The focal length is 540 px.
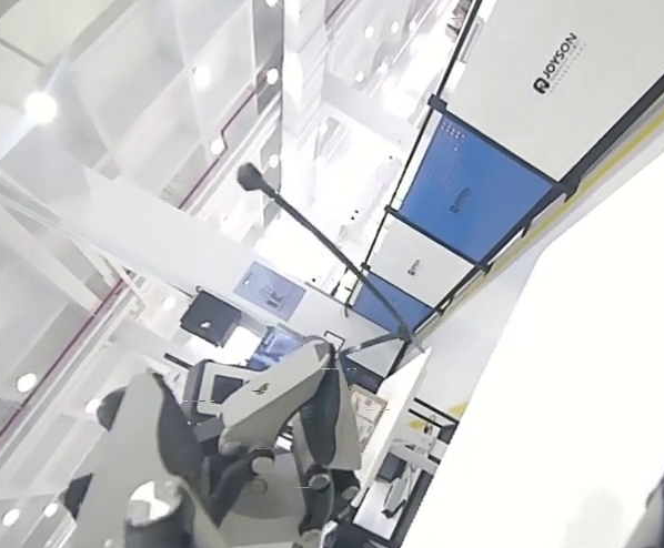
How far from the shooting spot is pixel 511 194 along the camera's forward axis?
3.46 metres

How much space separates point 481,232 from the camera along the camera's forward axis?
3.99 metres

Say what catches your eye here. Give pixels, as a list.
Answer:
- zip tie (319, 234)

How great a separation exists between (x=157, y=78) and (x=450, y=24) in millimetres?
3656

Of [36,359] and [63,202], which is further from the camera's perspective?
[36,359]

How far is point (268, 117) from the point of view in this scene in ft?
24.43

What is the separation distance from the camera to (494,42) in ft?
8.87

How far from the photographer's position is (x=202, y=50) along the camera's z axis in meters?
6.70

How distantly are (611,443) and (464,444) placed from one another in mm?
319

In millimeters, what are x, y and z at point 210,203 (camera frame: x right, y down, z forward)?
(-1459, -879, 7311)

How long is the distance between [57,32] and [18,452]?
178.12 inches

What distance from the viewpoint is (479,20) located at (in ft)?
8.71

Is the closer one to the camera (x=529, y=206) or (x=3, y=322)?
(x=529, y=206)

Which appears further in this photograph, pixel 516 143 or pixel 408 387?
pixel 516 143

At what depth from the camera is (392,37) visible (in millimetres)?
6971

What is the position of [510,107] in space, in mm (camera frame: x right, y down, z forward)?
(1084, -968, 2932)

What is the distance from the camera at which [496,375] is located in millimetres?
651
